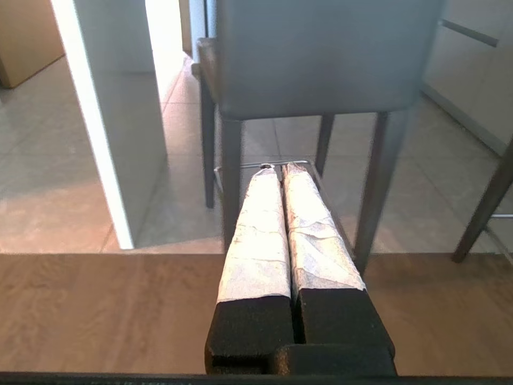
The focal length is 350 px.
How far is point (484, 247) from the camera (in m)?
1.092
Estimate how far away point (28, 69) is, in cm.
225.3
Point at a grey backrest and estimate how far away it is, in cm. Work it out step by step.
Position in the image: (320, 56)
Edges: (217, 59), (426, 59)
Size in the image = 426 - 217 = 209 px
Real size ≈ 35.3 cm
Depth = focal length · real size / size in the image = 350 · 35.3 / 209 = 59.1 cm
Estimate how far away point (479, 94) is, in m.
1.587
